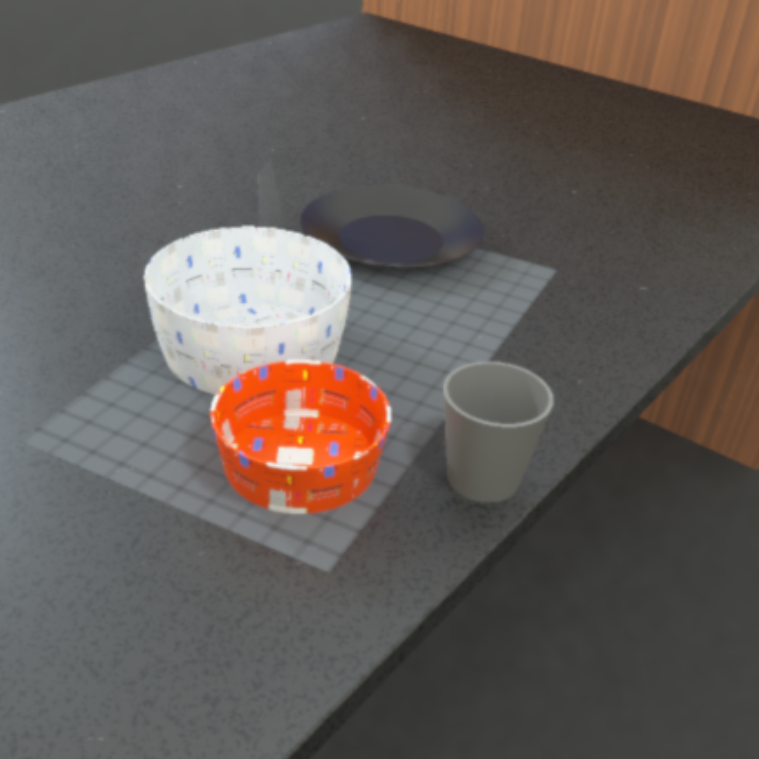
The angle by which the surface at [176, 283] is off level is 82°.
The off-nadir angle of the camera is 55°.
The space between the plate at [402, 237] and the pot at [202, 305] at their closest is 86 millimetres.
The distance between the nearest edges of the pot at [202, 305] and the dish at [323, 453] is 13 millimetres.
